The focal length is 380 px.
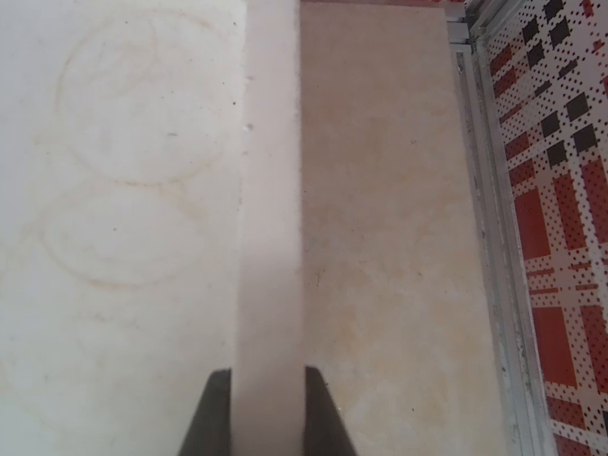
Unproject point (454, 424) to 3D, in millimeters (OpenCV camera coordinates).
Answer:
(130, 161, 378)

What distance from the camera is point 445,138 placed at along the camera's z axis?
1.430 feet

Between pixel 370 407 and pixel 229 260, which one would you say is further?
pixel 370 407

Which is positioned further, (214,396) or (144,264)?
(144,264)

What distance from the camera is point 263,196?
92mm

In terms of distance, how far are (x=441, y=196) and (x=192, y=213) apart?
35.5cm

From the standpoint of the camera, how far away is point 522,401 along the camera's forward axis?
0.421m

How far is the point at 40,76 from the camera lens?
122 millimetres

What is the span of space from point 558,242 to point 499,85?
0.652ft

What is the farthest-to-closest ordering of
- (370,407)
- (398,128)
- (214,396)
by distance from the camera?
(398,128) → (370,407) → (214,396)

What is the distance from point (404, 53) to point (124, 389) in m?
0.452

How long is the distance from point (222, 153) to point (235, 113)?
0.014m

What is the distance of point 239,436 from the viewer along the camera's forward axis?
7.9 cm

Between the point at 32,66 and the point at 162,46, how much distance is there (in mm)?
49

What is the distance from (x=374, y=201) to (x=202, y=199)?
30.9 centimetres

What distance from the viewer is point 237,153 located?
0.122 m

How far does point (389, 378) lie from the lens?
1.231 feet

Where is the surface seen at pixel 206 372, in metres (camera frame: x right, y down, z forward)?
(-0.028, 0.038, 0.109)

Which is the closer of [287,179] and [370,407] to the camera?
[287,179]

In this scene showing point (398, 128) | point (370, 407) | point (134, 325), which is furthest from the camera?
point (398, 128)

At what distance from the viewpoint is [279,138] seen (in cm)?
9.6

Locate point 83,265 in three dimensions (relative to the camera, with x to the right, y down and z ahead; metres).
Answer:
(-0.069, 0.011, 0.111)

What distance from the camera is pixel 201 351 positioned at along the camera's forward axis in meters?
0.110
